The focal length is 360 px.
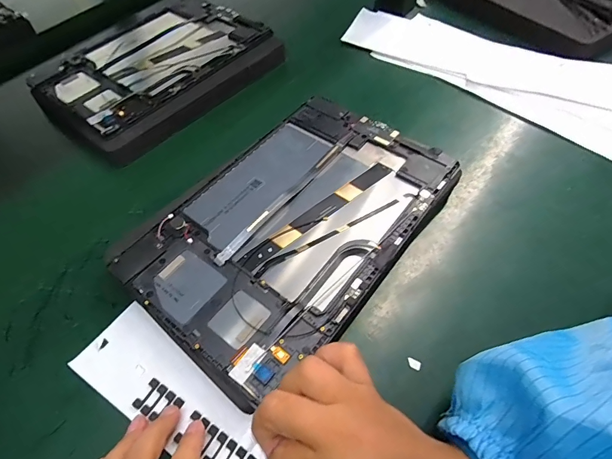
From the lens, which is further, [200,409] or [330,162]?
[330,162]

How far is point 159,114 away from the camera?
14.07 inches

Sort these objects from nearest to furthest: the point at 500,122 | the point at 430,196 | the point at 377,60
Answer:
the point at 430,196 → the point at 500,122 → the point at 377,60

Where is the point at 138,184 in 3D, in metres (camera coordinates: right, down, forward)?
(-0.160, -0.043, 0.342)

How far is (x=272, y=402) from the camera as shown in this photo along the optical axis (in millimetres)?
169

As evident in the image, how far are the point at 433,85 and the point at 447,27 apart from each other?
114mm

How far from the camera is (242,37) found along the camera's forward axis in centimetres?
42.9

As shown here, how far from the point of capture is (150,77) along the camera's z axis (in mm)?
387

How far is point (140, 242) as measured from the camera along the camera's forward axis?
0.256m

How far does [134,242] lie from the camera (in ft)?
0.843

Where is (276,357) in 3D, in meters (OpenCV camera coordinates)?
(-0.018, 0.075, 0.210)

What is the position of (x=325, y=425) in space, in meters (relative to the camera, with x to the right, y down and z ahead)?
(0.008, 0.088, 0.161)

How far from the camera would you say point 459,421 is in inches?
7.23

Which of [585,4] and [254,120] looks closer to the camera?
[254,120]

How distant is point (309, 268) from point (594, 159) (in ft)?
0.949

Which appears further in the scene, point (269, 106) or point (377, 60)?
point (377, 60)

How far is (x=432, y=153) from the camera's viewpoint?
1.012 feet

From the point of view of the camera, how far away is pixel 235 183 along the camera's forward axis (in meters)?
0.291

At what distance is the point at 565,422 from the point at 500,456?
33mm

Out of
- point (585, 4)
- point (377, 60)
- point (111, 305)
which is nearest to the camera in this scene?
point (111, 305)

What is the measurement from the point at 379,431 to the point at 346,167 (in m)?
0.198

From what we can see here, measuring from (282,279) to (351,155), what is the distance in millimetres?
129
